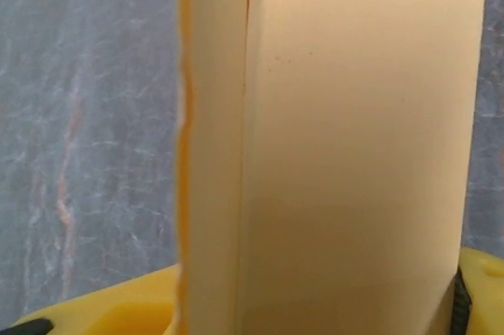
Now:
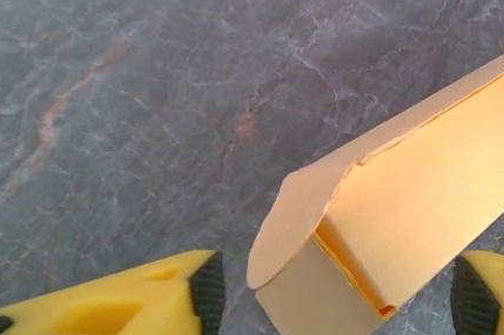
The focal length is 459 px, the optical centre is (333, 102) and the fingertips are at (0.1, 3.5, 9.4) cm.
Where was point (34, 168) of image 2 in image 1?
[72, 250]
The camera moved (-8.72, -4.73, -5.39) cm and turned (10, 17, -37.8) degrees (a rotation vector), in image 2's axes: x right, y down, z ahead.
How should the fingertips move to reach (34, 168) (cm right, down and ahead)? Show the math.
Match in image 1: (72, 250)
Lens distortion: small
With the camera's turn undone = (72, 250) rotated by (-10, -17, 37.8) degrees = (-249, 78)
Parallax in x = -249 − 34 = -283 px
Pixels from centre = -249 − 333 = -582 px
Depth = (focal length × move right − pixels from centre × move ahead) ÷ parallax = (459 × (-8.72) − (-582) × (-5.39)) ÷ (-283) = (-4002.48 − 3136.98) ÷ (-283) = -7139.46 ÷ (-283) = 25.2 cm
Right of the camera ≈ -16.6 cm
Down from the camera ≈ 3.7 cm
From the fingertips = (right, down, depth) − fingertips = (-16.6, 3.7, 25.2) − (0.1, 3.5, 9.4) = (-16.7, 0.2, 15.8) cm
Is that point where the fingertips would close? no
